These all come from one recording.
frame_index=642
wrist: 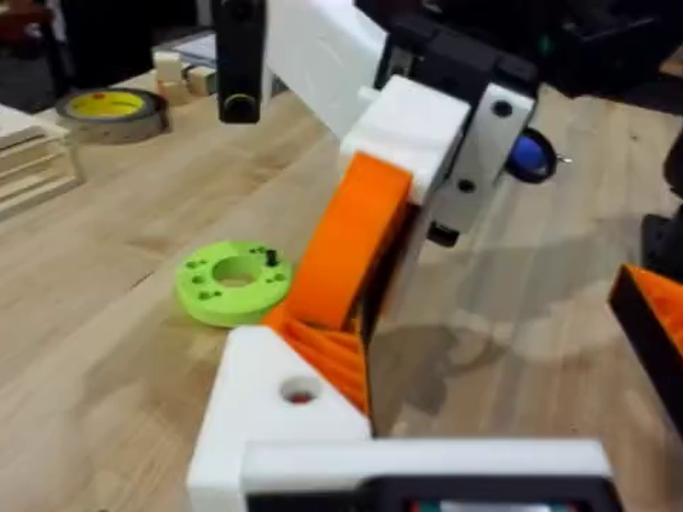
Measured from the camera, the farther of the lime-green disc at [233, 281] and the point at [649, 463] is the lime-green disc at [233, 281].
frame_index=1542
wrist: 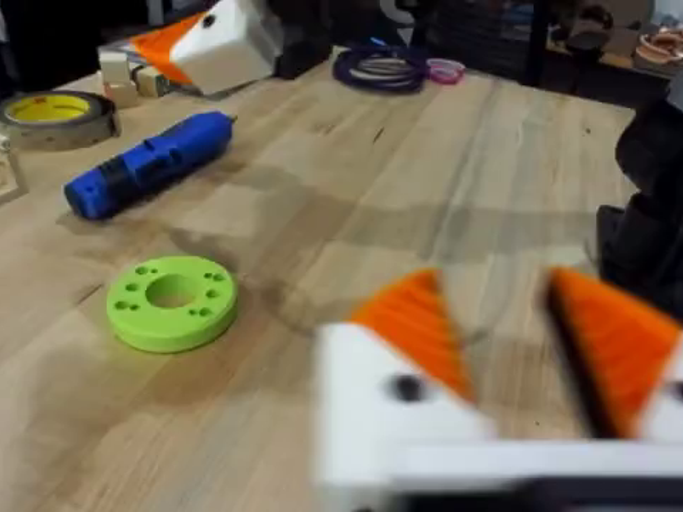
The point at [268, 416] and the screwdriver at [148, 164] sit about 284 mm from each other.
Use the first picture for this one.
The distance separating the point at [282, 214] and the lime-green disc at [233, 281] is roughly 111 mm.
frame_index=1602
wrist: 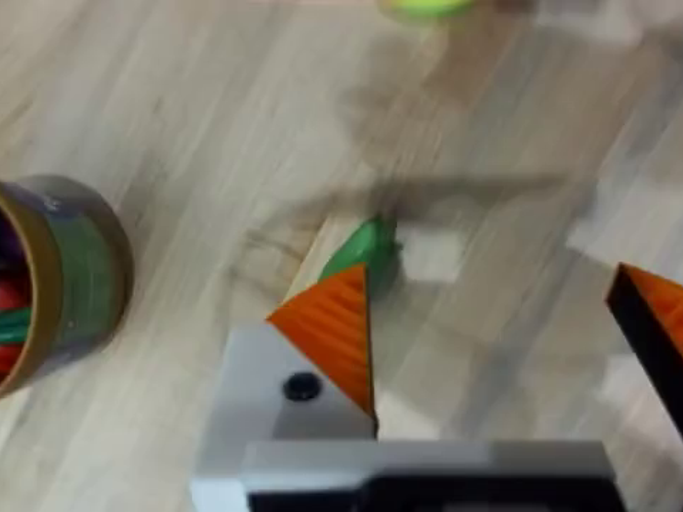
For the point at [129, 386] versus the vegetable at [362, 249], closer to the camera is the vegetable at [362, 249].
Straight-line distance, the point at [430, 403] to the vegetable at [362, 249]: 115 mm.
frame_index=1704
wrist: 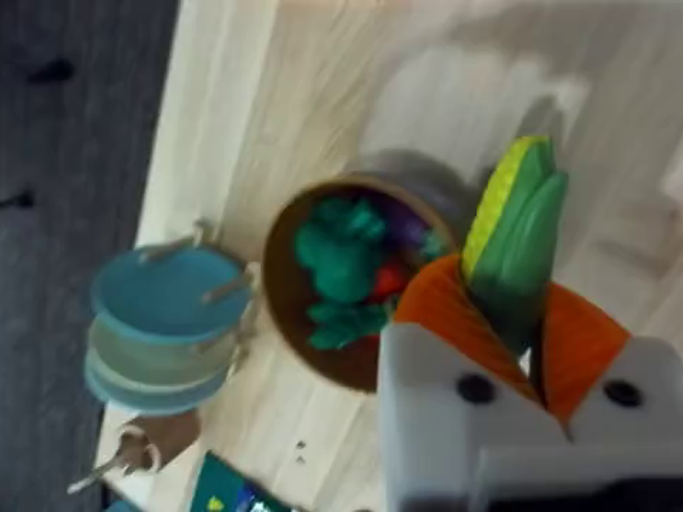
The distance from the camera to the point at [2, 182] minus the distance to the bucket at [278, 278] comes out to 1755 mm.
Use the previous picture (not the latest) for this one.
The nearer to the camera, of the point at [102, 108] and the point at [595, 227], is the point at [595, 227].
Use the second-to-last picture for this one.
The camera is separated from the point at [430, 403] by 341 mm.
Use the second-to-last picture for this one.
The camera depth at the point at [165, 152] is 374 mm.
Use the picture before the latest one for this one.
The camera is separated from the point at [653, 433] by 314 mm.
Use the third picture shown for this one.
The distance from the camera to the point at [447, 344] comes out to 337 mm.
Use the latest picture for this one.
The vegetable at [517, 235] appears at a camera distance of 173 mm.
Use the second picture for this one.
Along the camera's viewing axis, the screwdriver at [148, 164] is 494 mm out.
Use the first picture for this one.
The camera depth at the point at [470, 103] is 195 mm.
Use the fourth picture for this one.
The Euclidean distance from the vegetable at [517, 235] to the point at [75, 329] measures 2316 mm.
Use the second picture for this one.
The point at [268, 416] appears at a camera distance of 325 mm.
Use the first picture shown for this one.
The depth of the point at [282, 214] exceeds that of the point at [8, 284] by 102 mm.
